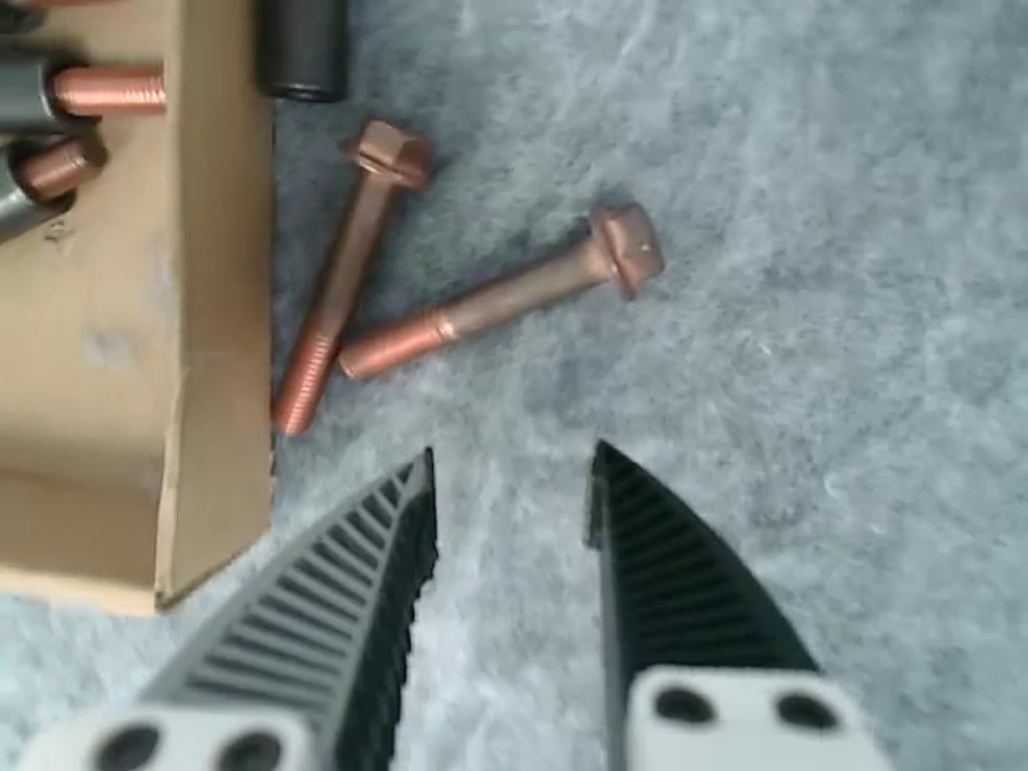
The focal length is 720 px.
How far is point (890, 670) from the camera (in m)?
0.170
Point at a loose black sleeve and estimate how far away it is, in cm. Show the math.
Position in the image: (302, 39)
Edge pixels: (256, 51), (347, 51)
Size in pixels = 347 − 256 = 91 px
Actual size ≈ 2.0 cm
Depth = focal length × actual size / size in pixels = 720 × 2.0 / 91 = 15.8 cm
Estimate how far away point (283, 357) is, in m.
0.188
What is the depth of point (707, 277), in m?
0.159
